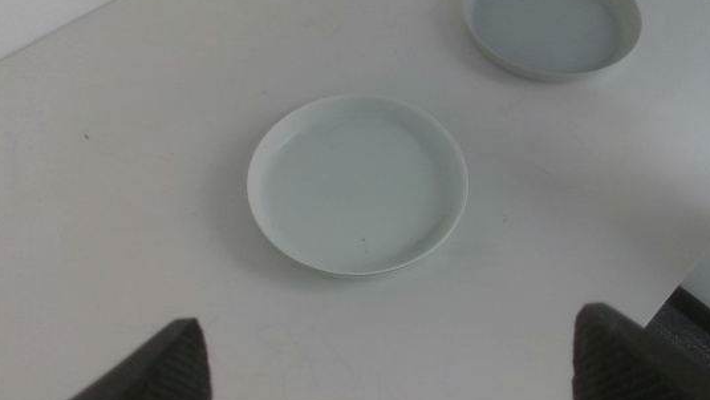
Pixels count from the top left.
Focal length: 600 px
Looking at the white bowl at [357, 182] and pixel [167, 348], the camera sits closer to pixel [167, 348].
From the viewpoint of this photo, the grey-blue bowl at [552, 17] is 0.656 m away.
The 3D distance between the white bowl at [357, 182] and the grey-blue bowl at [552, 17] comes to 0.308 m.
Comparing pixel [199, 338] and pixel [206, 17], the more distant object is pixel [206, 17].
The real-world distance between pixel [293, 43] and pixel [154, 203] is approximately 0.237 m.
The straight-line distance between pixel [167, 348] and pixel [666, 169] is 0.543 m.
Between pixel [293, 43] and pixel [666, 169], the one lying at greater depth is pixel [293, 43].
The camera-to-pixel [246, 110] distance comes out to 0.592 m.
